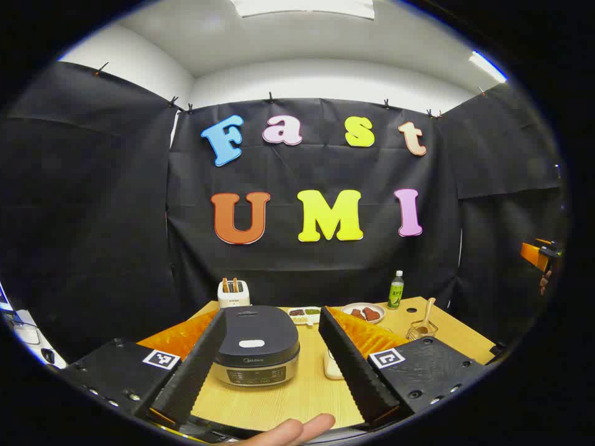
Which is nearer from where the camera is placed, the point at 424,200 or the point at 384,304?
the point at 384,304

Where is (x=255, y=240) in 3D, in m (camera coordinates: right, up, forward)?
(-0.218, -0.106, 1.014)

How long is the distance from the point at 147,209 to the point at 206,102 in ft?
3.745

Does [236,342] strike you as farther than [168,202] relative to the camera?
No

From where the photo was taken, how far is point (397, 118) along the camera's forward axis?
106.5 cm

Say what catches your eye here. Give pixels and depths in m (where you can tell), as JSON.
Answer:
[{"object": "white button", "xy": [251, 343], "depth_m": 0.308}, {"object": "green bottle", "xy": [395, 290], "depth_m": 0.782}, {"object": "table", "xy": [286, 396]}, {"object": "small dish tray", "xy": [304, 315], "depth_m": 0.792}, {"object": "toaster", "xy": [233, 293], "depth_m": 0.690}]

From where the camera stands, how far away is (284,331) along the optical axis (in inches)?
14.58

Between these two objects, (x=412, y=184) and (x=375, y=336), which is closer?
(x=375, y=336)

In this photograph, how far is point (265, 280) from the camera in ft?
3.293

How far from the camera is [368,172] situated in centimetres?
106.2

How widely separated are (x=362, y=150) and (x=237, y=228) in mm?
883

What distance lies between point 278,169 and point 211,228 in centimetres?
52.1

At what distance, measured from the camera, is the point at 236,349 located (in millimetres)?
283

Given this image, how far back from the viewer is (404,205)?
3.368 ft

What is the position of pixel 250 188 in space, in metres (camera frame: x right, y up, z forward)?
(-0.254, 0.216, 1.030)

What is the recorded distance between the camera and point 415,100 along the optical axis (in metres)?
1.073

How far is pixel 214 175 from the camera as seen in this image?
3.326 feet

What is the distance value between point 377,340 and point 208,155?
1.206m
